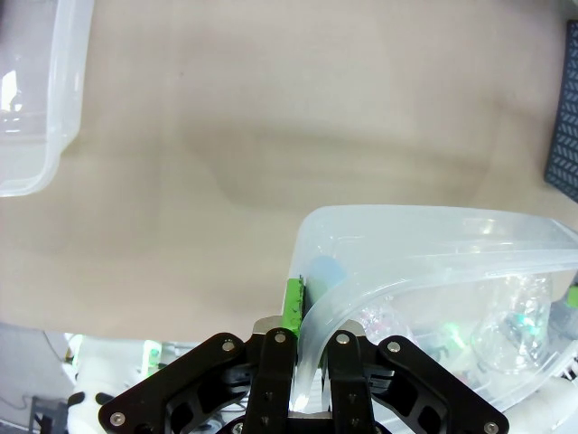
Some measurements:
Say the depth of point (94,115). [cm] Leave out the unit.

27.0

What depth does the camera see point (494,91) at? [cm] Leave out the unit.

33.4

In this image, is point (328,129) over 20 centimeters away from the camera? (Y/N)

Y

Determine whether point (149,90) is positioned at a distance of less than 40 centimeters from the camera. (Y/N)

Y

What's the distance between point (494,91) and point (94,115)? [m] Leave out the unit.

0.459

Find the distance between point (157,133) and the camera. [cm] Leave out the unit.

29.3

